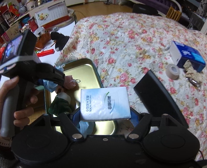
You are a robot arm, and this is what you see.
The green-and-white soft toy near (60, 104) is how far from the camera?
The distance between the lens and the green-and-white soft toy near (60, 104) is 24.7 centimetres.
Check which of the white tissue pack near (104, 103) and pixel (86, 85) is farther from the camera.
Looking at the white tissue pack near (104, 103) and pixel (86, 85), the one further back is pixel (86, 85).
